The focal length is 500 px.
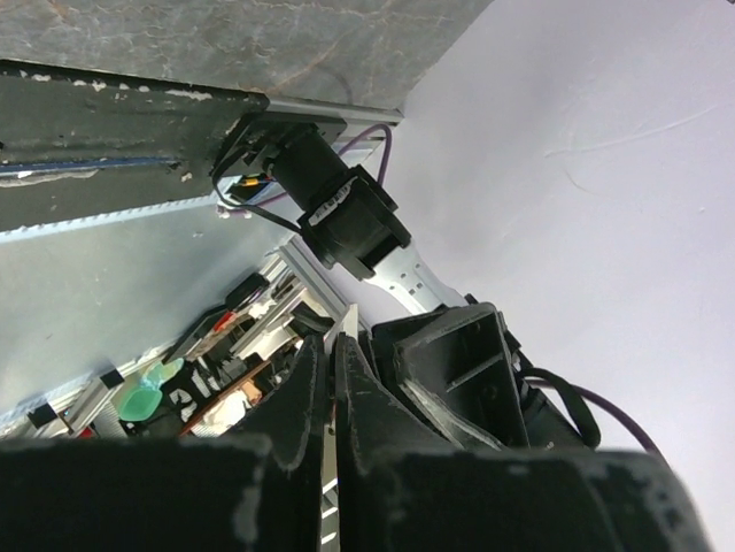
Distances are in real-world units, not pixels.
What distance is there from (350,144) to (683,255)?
0.45 metres

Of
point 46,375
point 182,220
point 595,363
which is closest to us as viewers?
point 182,220

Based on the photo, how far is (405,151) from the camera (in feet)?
2.50

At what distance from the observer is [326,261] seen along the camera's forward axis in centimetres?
46.7

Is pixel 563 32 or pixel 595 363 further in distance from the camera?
pixel 595 363

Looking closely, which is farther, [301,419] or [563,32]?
[563,32]

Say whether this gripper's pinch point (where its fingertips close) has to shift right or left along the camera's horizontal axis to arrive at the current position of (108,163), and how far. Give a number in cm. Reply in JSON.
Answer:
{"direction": "left", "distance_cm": 15.7}

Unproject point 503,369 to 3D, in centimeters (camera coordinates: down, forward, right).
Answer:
(4.3, 23.2, 6.2)

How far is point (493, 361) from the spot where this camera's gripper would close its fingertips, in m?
0.11

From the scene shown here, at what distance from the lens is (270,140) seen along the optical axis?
0.45 meters

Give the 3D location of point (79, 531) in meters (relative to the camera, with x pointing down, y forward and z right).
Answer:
(0.016, 0.029, -0.018)

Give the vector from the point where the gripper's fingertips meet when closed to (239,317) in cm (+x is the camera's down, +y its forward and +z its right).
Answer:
(7.5, 95.6, -28.0)

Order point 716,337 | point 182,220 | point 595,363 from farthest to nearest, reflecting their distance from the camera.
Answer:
point 595,363 > point 716,337 > point 182,220

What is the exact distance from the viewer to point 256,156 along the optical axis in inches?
17.65

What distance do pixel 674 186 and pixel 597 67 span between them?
0.18 metres

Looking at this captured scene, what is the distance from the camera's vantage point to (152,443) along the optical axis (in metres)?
0.03

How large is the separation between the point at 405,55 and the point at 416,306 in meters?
0.28

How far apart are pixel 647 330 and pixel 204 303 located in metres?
0.67

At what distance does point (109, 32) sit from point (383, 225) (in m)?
0.27

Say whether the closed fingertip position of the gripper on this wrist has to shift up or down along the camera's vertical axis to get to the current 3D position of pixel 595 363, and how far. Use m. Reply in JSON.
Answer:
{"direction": "down", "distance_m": 0.108}

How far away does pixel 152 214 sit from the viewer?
1.358 ft

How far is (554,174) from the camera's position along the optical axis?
69.0cm

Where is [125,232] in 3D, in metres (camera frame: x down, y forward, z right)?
(-0.037, 0.406, -0.205)

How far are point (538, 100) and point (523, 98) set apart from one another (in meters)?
0.02

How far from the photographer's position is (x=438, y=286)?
543mm

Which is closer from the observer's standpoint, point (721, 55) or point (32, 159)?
point (32, 159)

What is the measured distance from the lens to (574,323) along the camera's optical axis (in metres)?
0.73
